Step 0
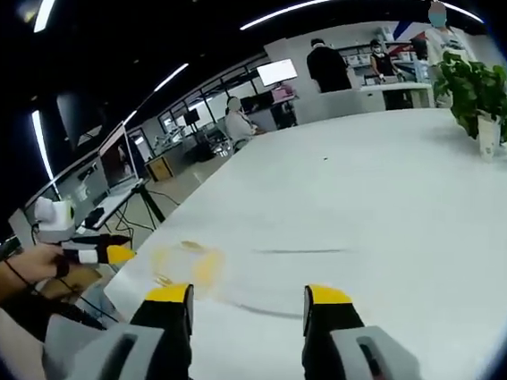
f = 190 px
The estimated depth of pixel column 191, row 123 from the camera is 3.91 m.
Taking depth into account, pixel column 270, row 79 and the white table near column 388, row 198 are 2.65 m apart.
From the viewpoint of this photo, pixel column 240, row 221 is 0.42 m away.
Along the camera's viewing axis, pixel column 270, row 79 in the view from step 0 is 2.40 m out.
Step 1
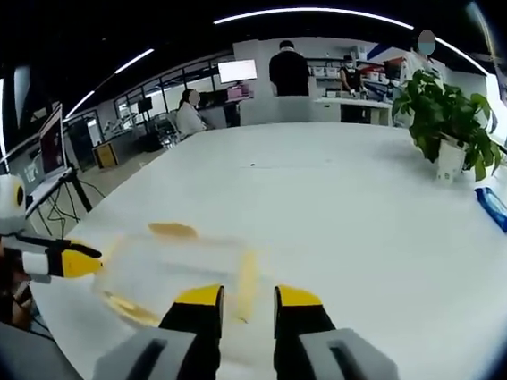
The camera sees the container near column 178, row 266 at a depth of 0.24 m.
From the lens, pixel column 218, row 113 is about 3.71 m away.
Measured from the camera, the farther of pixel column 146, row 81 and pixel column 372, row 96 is pixel column 146, row 81.
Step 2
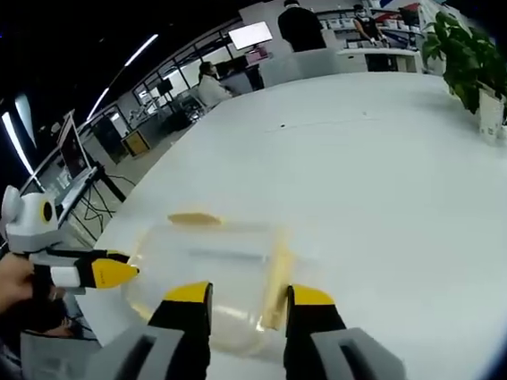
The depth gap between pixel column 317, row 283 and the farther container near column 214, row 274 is 0.05 m.
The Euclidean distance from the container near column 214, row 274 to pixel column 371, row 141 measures 0.34 m.
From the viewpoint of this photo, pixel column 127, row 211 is 0.45 m away.
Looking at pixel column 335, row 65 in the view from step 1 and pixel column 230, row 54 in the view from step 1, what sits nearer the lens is pixel column 335, row 65 in the view from step 1.
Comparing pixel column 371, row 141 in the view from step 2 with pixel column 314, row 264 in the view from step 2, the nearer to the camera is pixel column 314, row 264 in the view from step 2.
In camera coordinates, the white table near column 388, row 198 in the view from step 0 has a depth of 0.29 m.
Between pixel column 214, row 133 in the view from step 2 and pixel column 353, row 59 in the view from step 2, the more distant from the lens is pixel column 353, row 59 in the view from step 2.
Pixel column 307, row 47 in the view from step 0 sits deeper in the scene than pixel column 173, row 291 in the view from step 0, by 3.11 m.
